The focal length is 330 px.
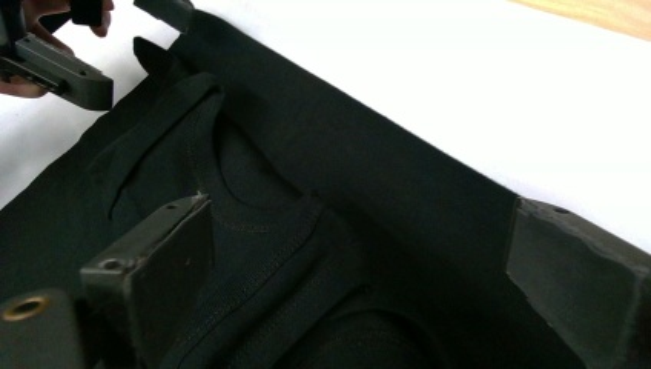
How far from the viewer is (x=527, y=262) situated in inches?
3.45

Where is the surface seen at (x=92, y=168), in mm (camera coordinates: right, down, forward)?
(-182, -13, 259)

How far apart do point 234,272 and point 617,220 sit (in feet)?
0.603

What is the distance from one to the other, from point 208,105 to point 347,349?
0.179 meters

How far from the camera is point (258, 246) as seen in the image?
0.612ft

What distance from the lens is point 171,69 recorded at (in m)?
0.280

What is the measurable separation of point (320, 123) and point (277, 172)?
1.62 inches

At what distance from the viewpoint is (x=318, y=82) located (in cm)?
22.6

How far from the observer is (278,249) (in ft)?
0.597

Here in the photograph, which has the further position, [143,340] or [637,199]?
[637,199]

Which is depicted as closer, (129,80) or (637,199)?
(637,199)

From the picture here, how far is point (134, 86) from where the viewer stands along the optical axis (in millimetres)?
299

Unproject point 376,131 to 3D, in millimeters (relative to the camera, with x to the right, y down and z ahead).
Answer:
(30, -31, 195)

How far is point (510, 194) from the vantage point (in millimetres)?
157

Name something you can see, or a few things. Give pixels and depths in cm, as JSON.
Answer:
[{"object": "stitched neckline", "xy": [254, 226], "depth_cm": 19.3}]

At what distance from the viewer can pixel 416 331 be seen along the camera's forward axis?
0.143 metres

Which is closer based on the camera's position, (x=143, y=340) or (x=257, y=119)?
(x=143, y=340)

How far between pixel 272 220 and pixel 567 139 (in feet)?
0.521
